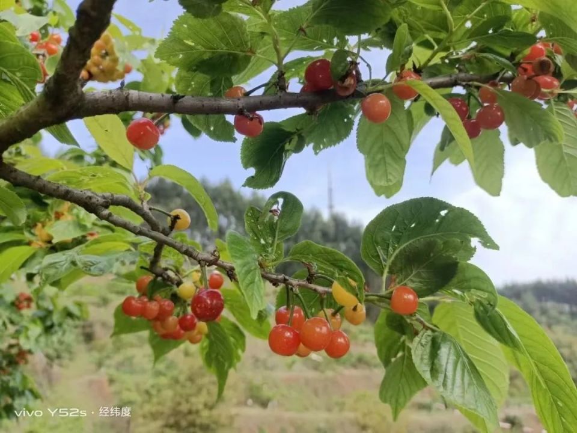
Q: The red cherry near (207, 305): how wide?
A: 1.9 centimetres
